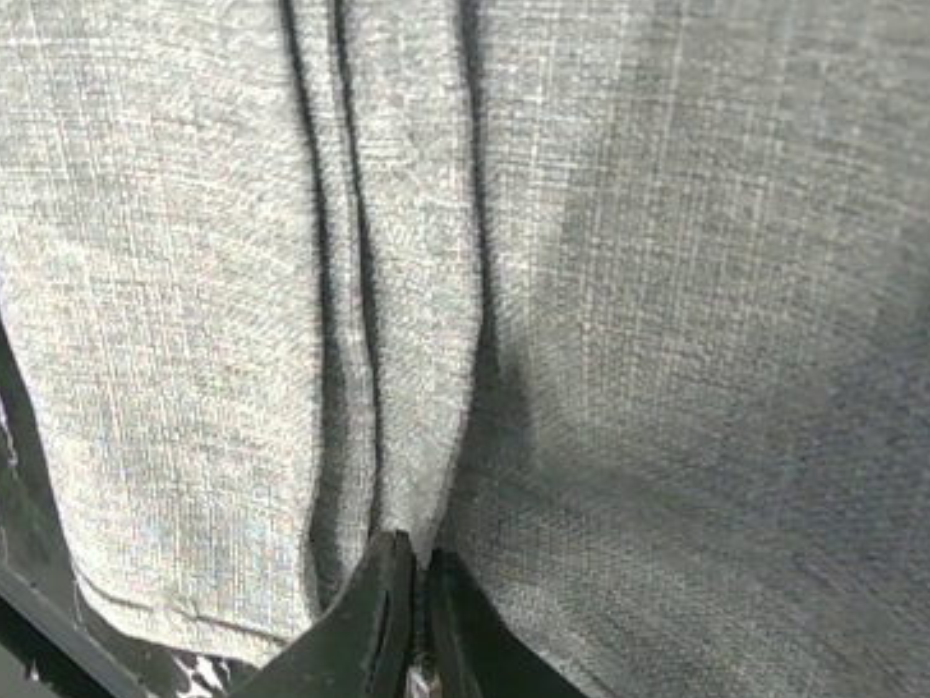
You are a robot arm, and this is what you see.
* **the grey cloth @ x=691, y=221 distance to camera:** 114 millimetres.
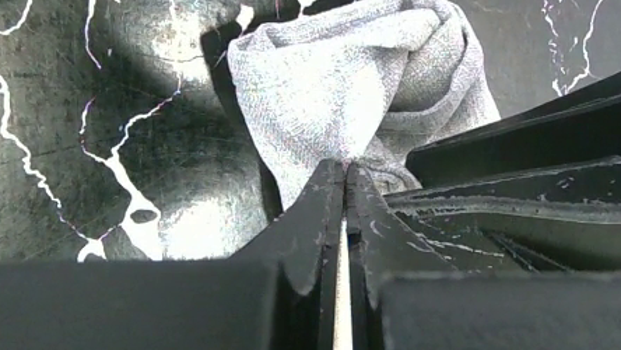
* **the cloth @ x=374, y=79 distance to camera:** 146 millimetres.
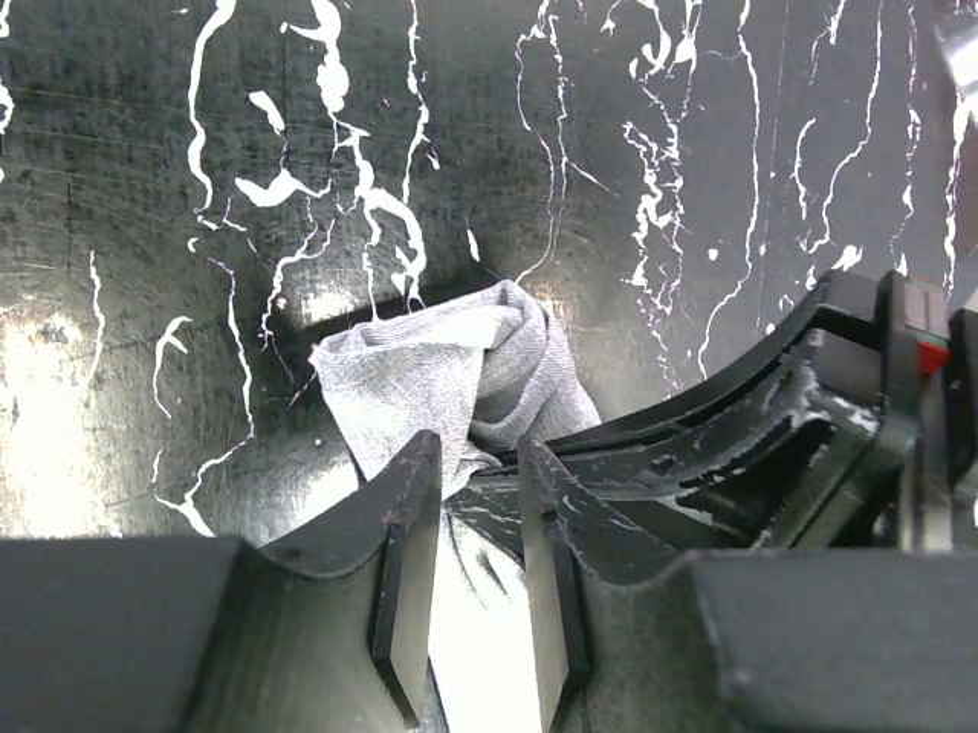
* **the cloth @ x=477, y=370 distance to camera:** 158 millimetres.
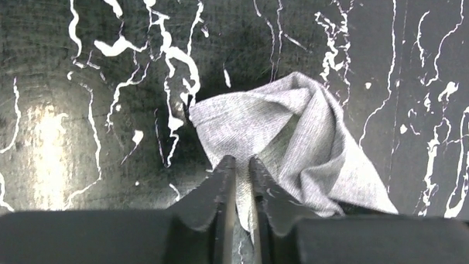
* **the grey cloth @ x=286, y=121 distance to camera:** 160 millimetres.
